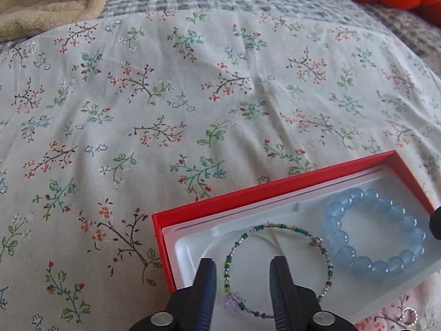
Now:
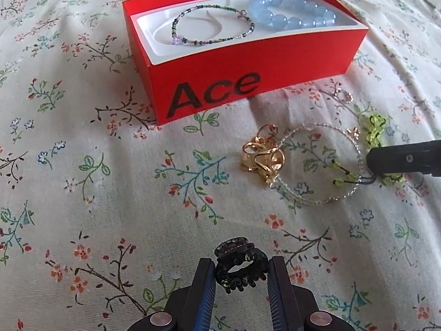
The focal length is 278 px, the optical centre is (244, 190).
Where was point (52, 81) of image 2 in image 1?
[73, 276]
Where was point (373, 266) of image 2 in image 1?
out of view
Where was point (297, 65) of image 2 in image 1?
hidden
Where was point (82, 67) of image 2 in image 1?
[107, 265]
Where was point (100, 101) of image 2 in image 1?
hidden
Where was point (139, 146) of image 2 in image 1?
out of view
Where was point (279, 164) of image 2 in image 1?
out of view
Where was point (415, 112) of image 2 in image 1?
out of view
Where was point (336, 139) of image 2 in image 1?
out of view
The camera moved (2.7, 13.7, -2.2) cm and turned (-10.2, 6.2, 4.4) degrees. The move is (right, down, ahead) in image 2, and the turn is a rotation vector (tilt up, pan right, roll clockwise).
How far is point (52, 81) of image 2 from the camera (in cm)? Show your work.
In image 1: (73, 276)
Lens distortion: too large to triangulate
Depth ~ 18.4 cm
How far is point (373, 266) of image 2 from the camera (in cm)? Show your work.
In image 1: out of view, so can't triangulate
Depth ~ 15.6 cm
